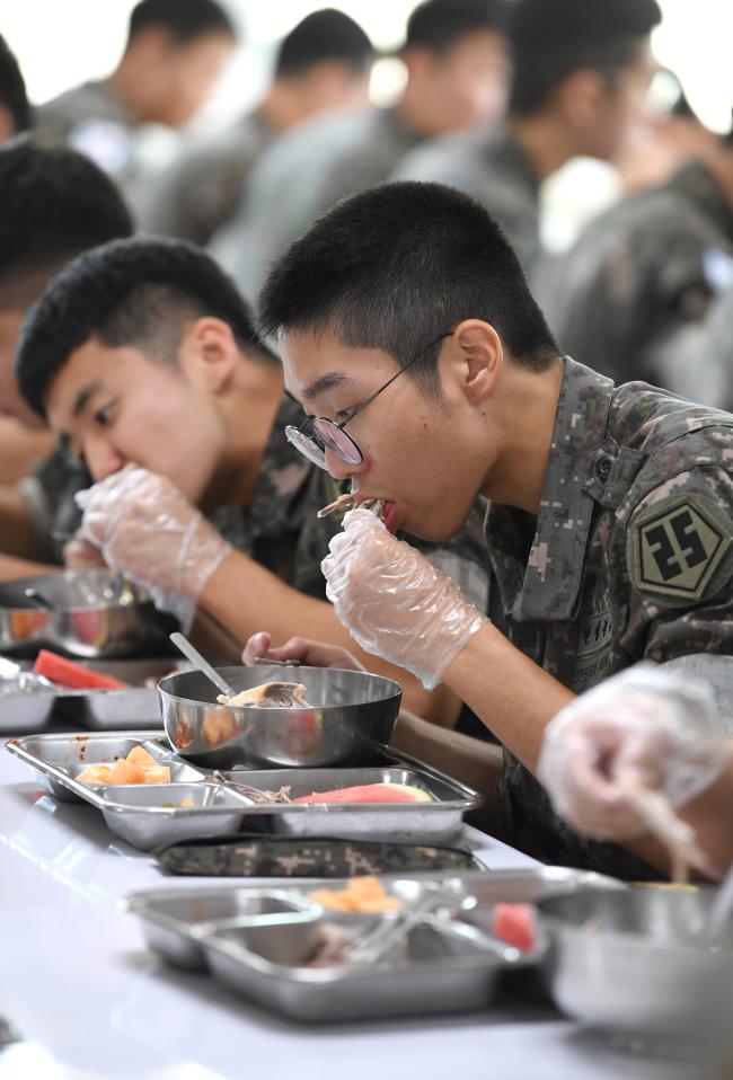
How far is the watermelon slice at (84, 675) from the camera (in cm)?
579.7
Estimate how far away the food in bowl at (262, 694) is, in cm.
456.2
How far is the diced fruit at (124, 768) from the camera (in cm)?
421.9
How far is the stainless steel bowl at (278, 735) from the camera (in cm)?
431.2
